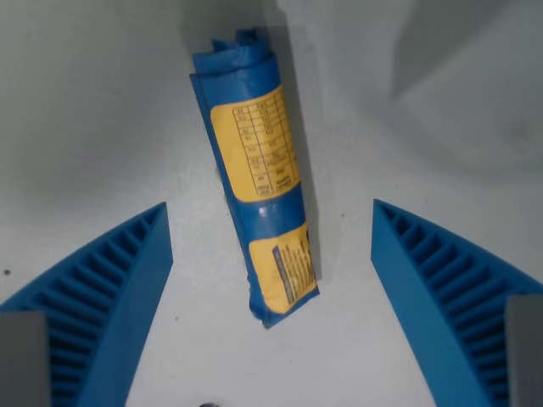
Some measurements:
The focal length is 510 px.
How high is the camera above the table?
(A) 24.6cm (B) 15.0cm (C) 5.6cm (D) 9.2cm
A
